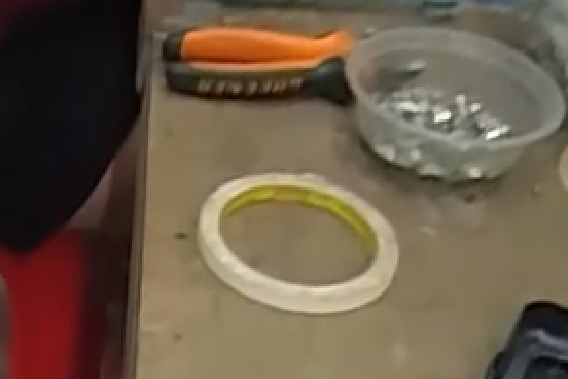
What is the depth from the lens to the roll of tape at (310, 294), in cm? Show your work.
Opposite edges: (197, 244), (399, 244)
Actual span parallel to the image plane ~ 10.0 cm
Span in pixels = 399 - 197 = 202 px
Focal length ~ 1160 px
Depth = focal length * actual span / span in pixels = 1160 * 10.0 / 202 = 57.4 cm
